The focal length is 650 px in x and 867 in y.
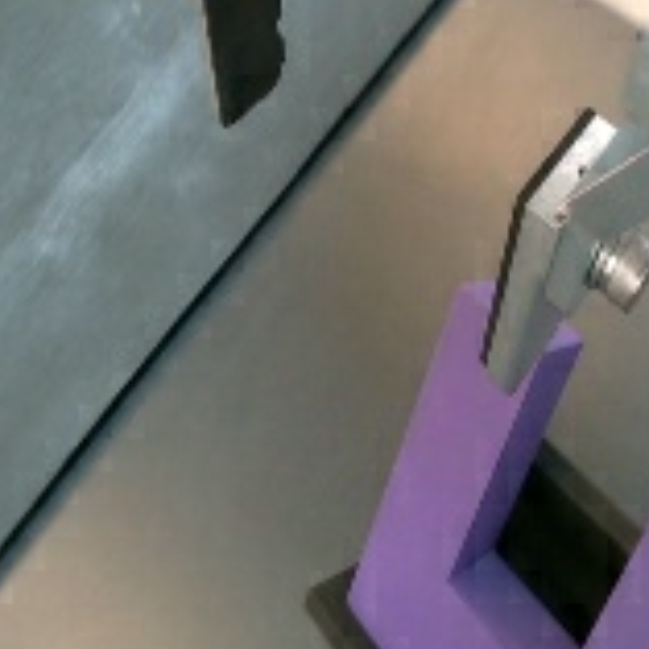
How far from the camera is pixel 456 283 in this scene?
30.3 centimetres

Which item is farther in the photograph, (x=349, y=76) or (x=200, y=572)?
(x=349, y=76)

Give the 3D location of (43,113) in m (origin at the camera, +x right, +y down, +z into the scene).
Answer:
(-0.142, -0.080, 0.327)

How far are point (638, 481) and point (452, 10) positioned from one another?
22.7 centimetres

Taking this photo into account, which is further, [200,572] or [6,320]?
[6,320]

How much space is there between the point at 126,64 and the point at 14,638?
0.727 ft

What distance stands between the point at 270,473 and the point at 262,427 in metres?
0.019

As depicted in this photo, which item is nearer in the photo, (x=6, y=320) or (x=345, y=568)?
(x=345, y=568)

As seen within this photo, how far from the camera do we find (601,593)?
0.213 m

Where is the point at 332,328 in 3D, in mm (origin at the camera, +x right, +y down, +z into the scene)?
(4, 2, 316)

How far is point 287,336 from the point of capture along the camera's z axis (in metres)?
0.323

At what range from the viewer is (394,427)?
0.286 metres

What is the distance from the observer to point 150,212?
1.108ft

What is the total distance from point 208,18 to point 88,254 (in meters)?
0.207

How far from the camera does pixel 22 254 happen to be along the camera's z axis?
0.325 m

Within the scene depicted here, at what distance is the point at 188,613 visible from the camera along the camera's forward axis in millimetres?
285

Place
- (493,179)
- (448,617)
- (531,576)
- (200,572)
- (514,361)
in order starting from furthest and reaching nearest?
1. (493,179)
2. (200,572)
3. (531,576)
4. (448,617)
5. (514,361)

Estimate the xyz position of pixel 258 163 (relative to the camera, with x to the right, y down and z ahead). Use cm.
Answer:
(-3.6, -6.5, 34.9)

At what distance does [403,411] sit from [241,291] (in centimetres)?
10.6

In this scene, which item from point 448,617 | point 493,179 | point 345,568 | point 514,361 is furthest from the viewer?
point 493,179

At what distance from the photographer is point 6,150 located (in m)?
0.324

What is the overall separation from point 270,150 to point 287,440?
12.2cm

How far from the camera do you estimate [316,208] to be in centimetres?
34.8
